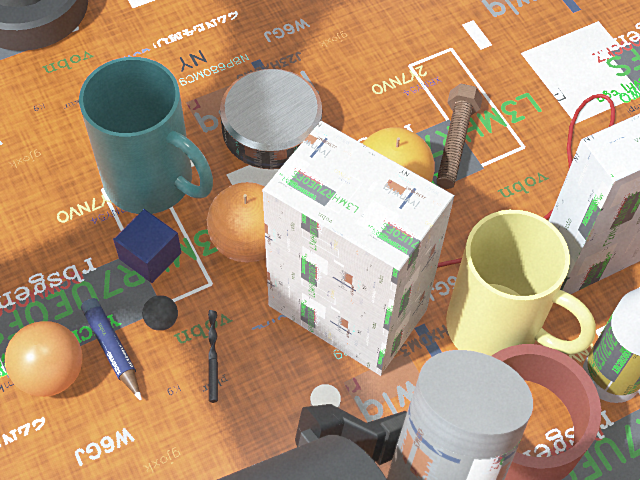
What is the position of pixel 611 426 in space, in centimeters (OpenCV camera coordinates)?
(21.5, 13.7, 77.5)

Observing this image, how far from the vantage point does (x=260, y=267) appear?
2.742 feet

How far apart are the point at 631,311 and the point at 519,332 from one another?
0.279 ft

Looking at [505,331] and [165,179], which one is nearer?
[505,331]

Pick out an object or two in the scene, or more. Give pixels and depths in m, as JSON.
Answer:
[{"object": "mug", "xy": [148, 154], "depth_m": 0.788}]

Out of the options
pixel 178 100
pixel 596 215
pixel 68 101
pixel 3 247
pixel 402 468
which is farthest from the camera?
pixel 68 101

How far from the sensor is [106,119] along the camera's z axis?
0.84 m

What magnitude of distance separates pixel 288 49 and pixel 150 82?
171 millimetres

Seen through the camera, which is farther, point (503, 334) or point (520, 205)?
point (520, 205)

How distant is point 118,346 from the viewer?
2.576 ft

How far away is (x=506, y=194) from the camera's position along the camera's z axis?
875 millimetres

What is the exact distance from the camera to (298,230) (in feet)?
2.25

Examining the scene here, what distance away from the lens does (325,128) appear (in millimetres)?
697

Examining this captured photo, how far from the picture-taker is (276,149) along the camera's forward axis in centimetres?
85.4

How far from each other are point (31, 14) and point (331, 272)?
0.40 meters

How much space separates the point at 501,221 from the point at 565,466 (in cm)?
17.4

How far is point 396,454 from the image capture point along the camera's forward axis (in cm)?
48.9

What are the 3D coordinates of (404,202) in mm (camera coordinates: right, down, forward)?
(54, -24, 670)
